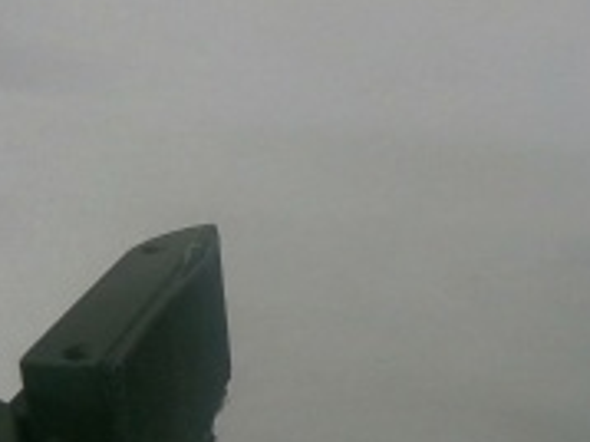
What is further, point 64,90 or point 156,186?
point 64,90

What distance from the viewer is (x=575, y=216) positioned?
0.487ft

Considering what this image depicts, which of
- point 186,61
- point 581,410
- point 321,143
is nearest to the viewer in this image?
point 581,410

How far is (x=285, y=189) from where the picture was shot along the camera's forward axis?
0.162m

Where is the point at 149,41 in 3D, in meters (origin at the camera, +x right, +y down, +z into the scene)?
(-0.036, -0.045, 0.194)

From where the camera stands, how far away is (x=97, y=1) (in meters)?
0.205

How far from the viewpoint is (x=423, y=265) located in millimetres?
146

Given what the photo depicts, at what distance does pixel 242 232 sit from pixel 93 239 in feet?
0.102

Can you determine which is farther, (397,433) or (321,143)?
(321,143)

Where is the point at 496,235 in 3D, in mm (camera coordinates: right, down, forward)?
(43, 3, 148)

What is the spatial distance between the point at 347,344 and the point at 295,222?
0.031 metres

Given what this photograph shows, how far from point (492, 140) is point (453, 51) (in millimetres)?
30

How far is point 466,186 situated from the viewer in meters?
0.156

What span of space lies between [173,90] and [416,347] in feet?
0.294

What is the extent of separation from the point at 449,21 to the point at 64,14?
3.96 inches

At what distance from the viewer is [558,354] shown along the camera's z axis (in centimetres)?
13.1

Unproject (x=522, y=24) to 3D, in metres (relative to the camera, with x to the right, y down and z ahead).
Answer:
(0.059, -0.051, 0.183)

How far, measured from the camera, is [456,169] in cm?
15.9

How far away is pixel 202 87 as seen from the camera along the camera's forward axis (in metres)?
0.182

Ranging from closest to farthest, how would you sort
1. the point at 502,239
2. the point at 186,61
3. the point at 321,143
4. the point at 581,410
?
the point at 581,410
the point at 502,239
the point at 321,143
the point at 186,61

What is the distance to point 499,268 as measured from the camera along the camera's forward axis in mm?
143

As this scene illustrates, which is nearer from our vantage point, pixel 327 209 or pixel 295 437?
pixel 295 437

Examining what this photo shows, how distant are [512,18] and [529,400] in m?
0.105
